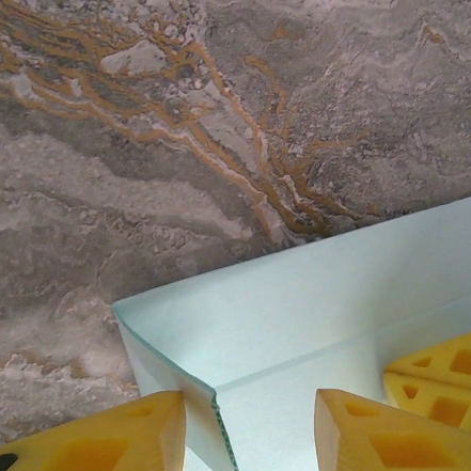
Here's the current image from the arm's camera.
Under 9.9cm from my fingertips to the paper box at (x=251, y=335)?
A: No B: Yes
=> B
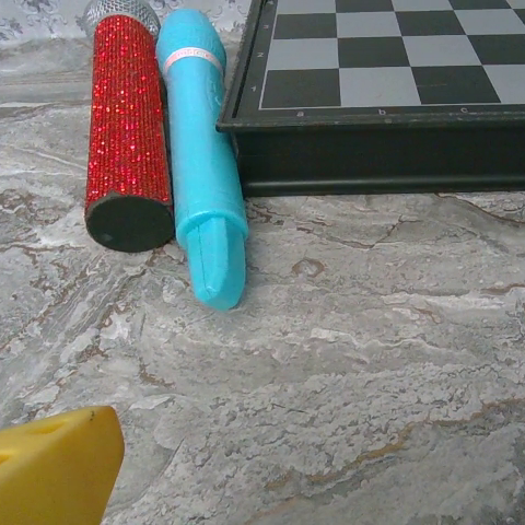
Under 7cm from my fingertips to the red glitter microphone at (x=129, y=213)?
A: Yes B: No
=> B
